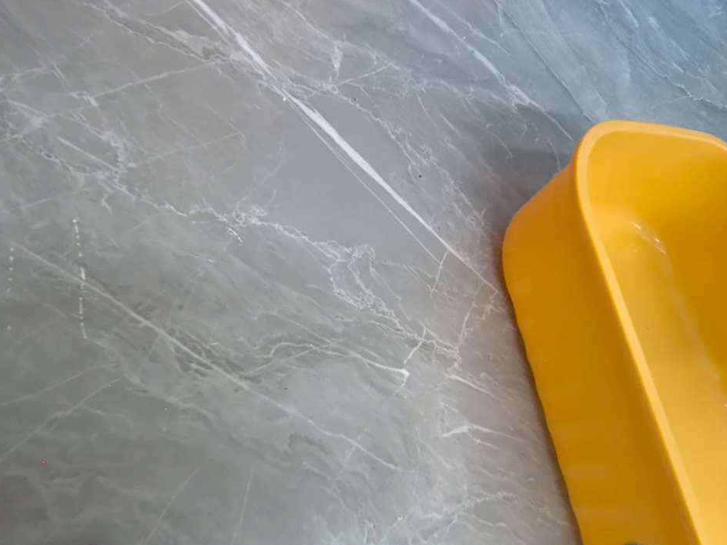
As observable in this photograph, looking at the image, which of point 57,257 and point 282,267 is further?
point 282,267

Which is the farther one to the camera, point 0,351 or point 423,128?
point 423,128

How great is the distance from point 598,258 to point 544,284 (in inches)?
1.28

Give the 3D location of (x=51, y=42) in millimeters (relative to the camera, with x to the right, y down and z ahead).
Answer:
(-120, -82, 202)

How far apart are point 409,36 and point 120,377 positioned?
0.749 feet

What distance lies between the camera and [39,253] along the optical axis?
174mm

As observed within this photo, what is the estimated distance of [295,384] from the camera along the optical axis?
7.68 inches

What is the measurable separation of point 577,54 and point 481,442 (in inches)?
11.19

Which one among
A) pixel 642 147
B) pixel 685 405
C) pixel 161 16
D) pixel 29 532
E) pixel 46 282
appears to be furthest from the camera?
pixel 685 405

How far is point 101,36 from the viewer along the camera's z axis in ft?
0.699

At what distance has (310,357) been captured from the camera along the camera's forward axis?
202 mm

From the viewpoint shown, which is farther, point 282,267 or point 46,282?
point 282,267

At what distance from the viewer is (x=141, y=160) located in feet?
0.660

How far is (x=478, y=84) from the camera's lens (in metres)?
0.311

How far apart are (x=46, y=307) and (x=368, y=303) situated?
117 millimetres

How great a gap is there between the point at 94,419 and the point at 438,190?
0.179 m

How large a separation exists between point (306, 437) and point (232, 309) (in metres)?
0.052

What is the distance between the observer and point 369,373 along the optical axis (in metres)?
0.210

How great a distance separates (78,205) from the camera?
0.185 m

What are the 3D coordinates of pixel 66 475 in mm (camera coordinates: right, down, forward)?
(-88, 57, 155)

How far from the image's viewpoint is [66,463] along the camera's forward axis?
0.156 metres

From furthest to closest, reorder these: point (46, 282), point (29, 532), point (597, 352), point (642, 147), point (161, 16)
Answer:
point (642, 147), point (161, 16), point (597, 352), point (46, 282), point (29, 532)

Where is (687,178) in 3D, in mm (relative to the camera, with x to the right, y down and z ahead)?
(180, -49, 288)
